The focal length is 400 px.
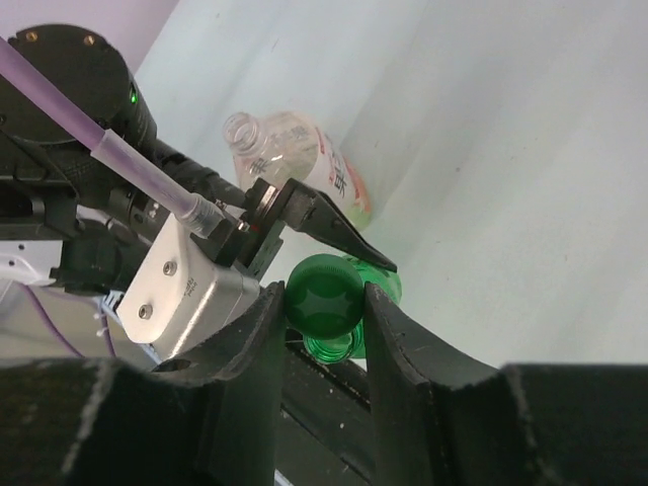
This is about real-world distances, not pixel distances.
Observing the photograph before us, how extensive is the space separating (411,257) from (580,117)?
8.99 inches

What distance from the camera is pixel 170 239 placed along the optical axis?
0.151 m

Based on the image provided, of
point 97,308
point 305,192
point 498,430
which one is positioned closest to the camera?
point 498,430

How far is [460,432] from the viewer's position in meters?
0.041

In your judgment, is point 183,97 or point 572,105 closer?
point 572,105

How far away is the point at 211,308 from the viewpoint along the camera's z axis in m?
0.144

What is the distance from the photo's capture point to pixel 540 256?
39.8cm

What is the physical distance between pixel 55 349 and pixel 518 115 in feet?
2.418

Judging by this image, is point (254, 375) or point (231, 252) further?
point (231, 252)

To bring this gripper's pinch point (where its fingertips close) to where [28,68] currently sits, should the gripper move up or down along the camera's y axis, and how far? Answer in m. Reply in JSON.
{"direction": "up", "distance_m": 0.064}

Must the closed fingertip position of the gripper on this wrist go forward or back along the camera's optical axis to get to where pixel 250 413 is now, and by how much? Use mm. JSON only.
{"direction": "back", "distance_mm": 87}

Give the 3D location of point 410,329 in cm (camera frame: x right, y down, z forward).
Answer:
(2.0, 2.1, 9.7)

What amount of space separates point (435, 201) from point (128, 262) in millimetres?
395

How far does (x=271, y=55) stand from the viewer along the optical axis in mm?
582

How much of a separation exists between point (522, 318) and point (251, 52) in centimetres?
52.2

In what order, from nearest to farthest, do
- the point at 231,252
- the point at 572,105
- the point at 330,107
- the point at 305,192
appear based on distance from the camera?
the point at 231,252
the point at 305,192
the point at 572,105
the point at 330,107

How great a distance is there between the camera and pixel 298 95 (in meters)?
0.548

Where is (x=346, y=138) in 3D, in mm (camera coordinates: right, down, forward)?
(23, -138, 507)

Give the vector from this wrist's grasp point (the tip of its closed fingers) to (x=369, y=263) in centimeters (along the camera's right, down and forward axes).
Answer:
(2.8, -0.5, 11.4)

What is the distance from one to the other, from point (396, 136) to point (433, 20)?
0.526ft

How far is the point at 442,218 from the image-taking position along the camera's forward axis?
442mm

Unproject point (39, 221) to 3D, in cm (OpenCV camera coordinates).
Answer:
(-16.4, -1.4, 22.3)

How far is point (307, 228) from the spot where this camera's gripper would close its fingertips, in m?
0.069

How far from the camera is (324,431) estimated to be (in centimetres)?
43.8

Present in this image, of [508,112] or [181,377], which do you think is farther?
[508,112]

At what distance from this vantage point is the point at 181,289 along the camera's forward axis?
14.3 centimetres
